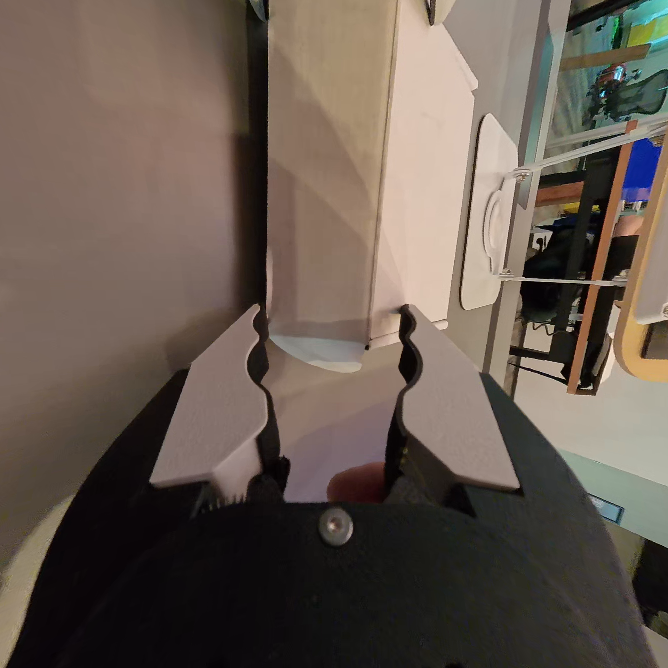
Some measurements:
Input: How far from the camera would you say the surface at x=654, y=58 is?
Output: 3.953 m
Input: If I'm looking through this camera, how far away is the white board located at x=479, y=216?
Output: 0.351 m
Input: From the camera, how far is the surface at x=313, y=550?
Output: 0.047 m
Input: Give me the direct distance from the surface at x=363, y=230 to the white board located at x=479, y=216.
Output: 0.304 m
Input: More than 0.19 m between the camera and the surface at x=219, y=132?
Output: nope
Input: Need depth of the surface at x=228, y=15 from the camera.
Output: 0.118 m
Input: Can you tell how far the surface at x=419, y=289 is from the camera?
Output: 0.163 m
